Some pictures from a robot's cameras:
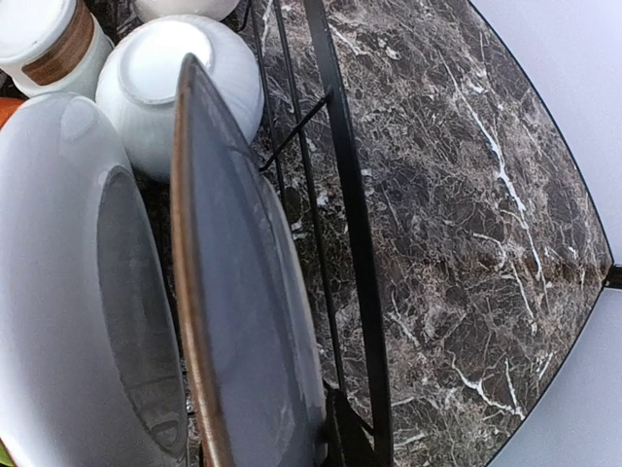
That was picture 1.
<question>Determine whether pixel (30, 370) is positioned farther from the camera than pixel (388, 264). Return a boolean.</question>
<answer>False</answer>
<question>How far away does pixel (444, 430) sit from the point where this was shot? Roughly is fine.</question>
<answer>Close to 29 cm.</answer>
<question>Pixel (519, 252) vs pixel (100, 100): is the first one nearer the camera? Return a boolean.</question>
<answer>False</answer>
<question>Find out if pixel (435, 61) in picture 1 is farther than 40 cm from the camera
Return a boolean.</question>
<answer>False</answer>
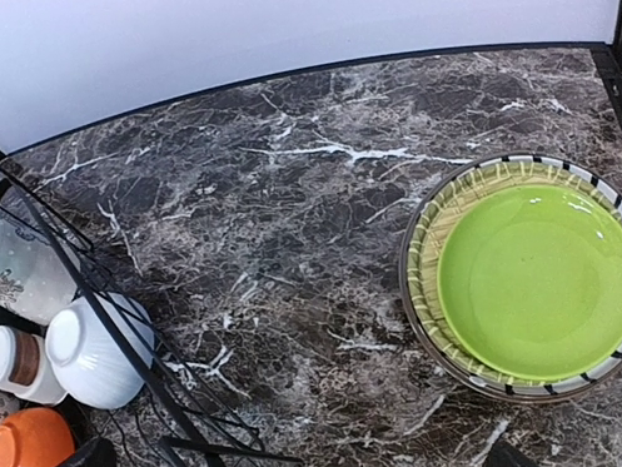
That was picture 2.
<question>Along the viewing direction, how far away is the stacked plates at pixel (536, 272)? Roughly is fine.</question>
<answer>That's 28 cm.</answer>
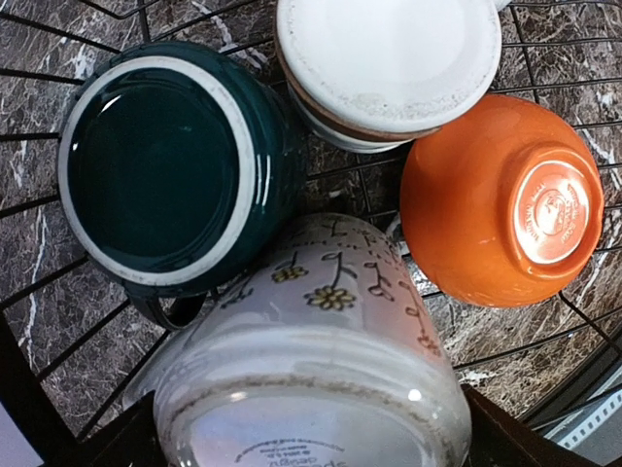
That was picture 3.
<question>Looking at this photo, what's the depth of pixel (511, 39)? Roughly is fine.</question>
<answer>Around 16 cm.</answer>
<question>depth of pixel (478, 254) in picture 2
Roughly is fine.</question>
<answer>Maybe 30 cm.</answer>
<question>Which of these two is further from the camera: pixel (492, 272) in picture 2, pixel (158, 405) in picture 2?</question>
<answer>That's pixel (158, 405) in picture 2.</answer>
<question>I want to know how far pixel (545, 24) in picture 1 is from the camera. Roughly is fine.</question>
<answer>Maybe 27 cm.</answer>
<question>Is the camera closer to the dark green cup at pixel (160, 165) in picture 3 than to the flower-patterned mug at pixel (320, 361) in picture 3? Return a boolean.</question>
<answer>False</answer>
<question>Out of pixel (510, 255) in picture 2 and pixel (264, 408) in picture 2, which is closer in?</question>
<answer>Closer: pixel (510, 255) in picture 2</answer>
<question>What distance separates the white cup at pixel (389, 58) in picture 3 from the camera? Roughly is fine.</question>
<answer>The depth is 8 cm.</answer>
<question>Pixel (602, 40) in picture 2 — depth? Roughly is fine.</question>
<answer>Maybe 42 cm.</answer>
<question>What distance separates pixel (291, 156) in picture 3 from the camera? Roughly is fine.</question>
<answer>Roughly 10 cm.</answer>
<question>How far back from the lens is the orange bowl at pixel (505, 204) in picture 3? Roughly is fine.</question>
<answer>Around 11 cm.</answer>
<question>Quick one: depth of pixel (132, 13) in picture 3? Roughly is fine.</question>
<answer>The camera is 17 cm from pixel (132, 13) in picture 3.</answer>
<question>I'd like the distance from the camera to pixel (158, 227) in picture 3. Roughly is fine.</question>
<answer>It's about 9 cm away.</answer>
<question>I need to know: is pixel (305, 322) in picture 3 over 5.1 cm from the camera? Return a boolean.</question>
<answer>True</answer>
